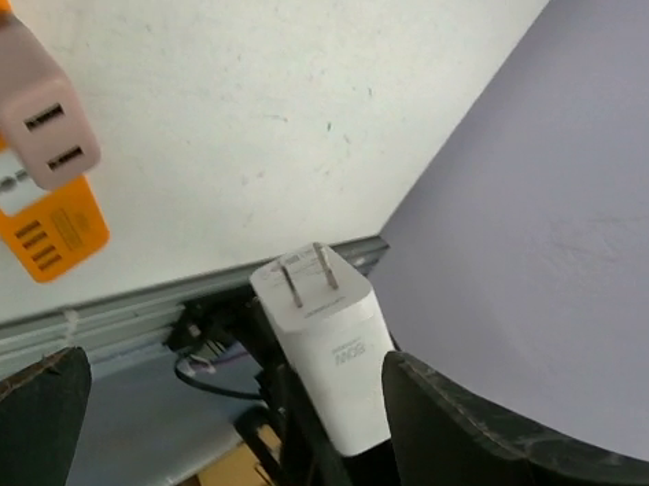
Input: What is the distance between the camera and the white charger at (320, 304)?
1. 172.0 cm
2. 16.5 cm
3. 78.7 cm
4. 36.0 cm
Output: 2
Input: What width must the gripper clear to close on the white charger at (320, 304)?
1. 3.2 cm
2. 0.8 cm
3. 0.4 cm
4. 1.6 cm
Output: 1
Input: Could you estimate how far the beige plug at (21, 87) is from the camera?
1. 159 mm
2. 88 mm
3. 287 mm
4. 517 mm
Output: 1
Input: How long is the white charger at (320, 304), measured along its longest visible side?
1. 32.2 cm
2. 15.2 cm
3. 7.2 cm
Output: 3
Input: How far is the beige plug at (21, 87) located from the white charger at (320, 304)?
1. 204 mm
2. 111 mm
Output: 2
